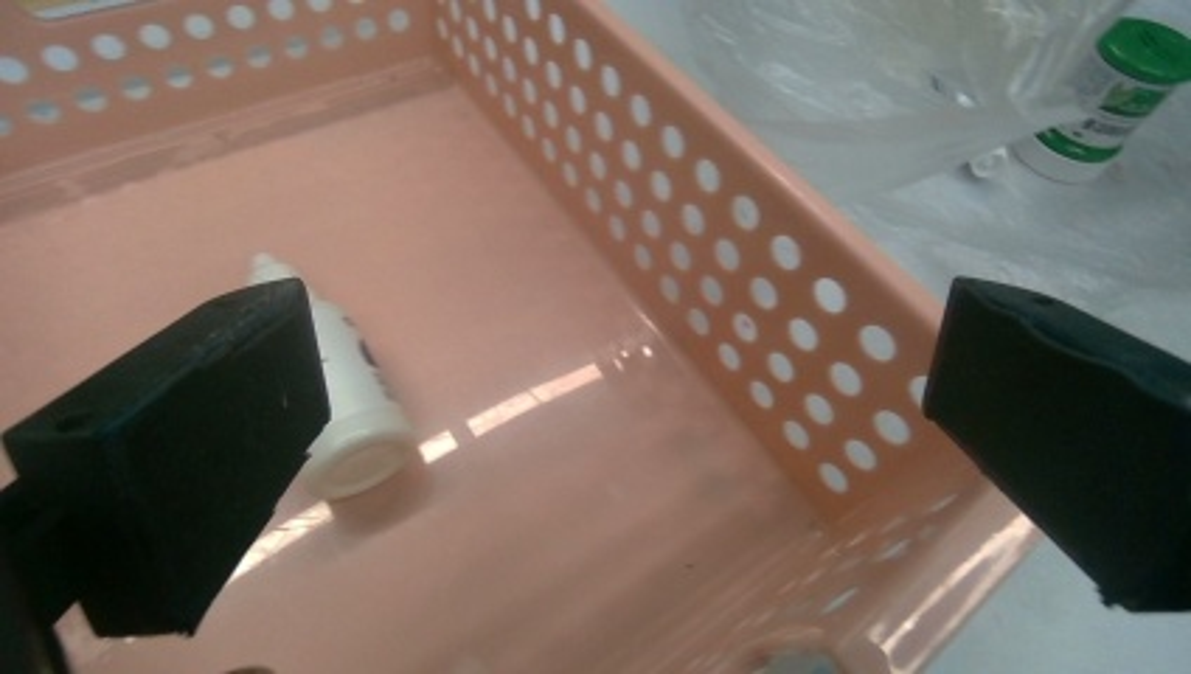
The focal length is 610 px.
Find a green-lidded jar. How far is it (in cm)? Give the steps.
Position in the image: (1136, 68)
Edges: (1077, 73), (1136, 128)
Size in pixels = √((1136 - 1077)² + (128 - 73)²) = 81 px
Actual size ≈ 3.3 cm
Distance = focal length · actual size / size in pixels = 610 · 3.3 / 81 = 24.9 cm
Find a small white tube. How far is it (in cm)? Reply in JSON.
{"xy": [360, 445], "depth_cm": 15.4}
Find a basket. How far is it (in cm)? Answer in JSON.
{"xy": [683, 501], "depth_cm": 18.0}
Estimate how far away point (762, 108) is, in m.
0.282
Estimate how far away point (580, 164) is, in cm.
21.1
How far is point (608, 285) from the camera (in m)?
0.220
